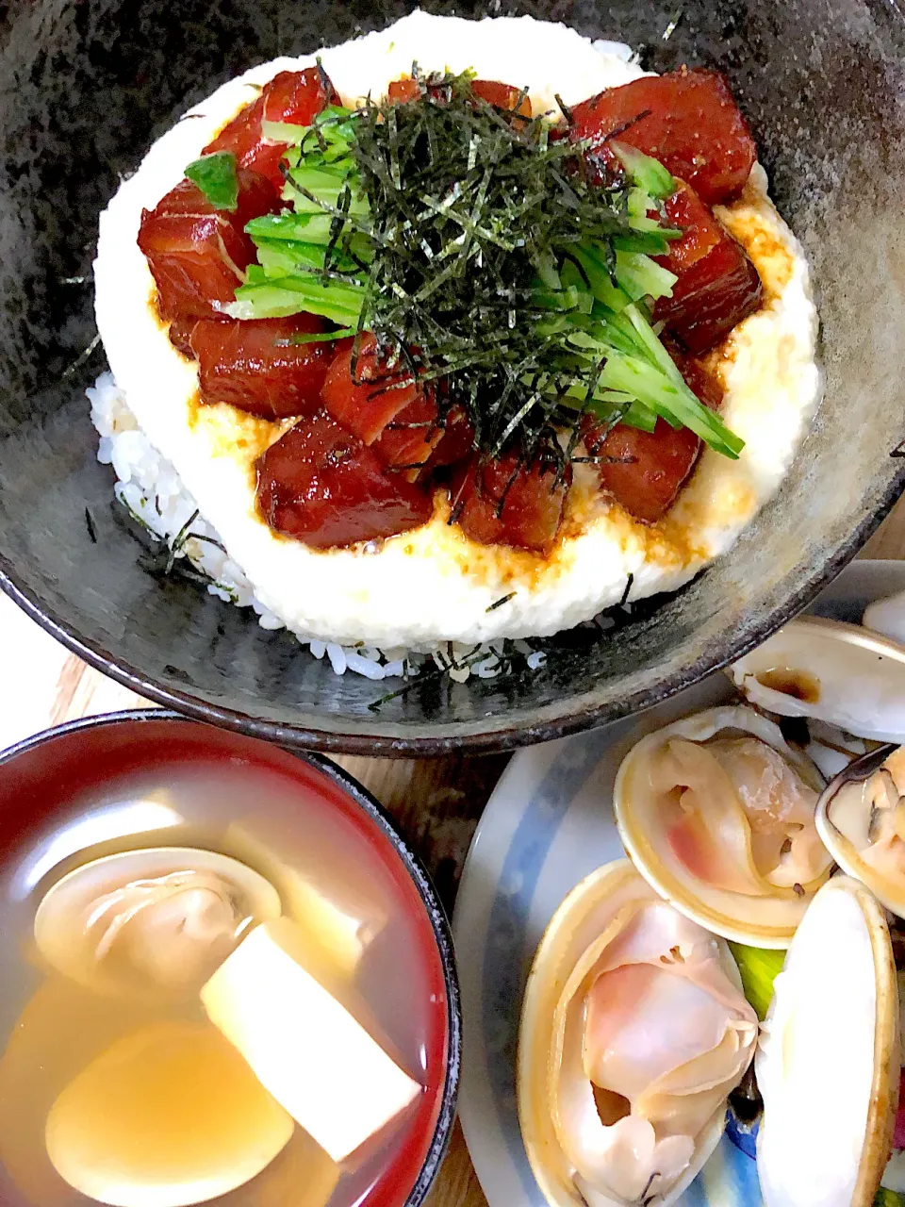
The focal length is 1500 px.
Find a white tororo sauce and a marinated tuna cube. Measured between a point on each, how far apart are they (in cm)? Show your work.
White tororo sauce: at (438, 555), depth ≈ 24.8 cm
Marinated tuna cube: at (679, 128), depth ≈ 25.3 cm
Gap in the image plane ≈ 8.3 cm
Depth gap = 25.3 − 24.8 = 0.5 cm
Total distance = √(gap in the image plane² + depth gap²) = √(8.3² + 0.5²) = 8.3 cm
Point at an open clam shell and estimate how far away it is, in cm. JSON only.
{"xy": [151, 918], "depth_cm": 29.8}
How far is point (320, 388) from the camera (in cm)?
24.9
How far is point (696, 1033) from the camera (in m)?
0.29
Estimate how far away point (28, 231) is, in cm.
27.0
